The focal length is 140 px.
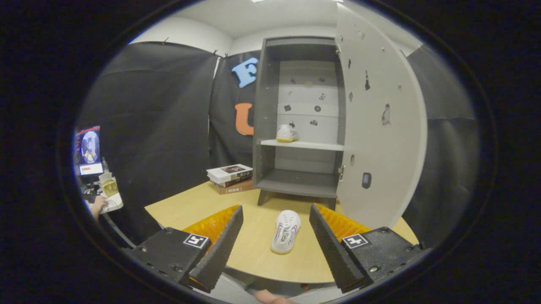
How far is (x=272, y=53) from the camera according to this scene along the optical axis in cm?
55.7

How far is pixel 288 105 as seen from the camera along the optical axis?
2.421 ft

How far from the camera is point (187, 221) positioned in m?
0.43

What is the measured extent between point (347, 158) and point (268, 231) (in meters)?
0.41

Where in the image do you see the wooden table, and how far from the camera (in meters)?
(190, 207), 0.542 meters

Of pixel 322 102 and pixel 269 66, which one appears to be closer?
pixel 269 66

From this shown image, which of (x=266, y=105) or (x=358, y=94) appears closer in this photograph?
(x=358, y=94)

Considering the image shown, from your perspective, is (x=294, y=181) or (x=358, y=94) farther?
(x=294, y=181)

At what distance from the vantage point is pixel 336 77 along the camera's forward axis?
2.019 feet

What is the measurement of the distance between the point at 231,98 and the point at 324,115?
78.1 centimetres

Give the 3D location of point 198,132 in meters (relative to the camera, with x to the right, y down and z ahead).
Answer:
(-0.638, -0.235, 1.009)

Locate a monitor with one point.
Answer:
[88,150]

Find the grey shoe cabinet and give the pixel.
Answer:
(270, 105)

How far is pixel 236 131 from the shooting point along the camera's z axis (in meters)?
1.05

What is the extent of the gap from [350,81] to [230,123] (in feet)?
3.12

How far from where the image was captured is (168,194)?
2.676ft

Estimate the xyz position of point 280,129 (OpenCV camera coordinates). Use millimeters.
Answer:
(21, -124, 529)

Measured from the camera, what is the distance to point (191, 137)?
962 mm

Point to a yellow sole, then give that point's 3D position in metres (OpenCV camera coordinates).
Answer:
(287, 139), at (0.047, -0.077, 0.527)

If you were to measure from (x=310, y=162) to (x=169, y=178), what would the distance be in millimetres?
1024

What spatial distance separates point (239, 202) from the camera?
2.116 feet
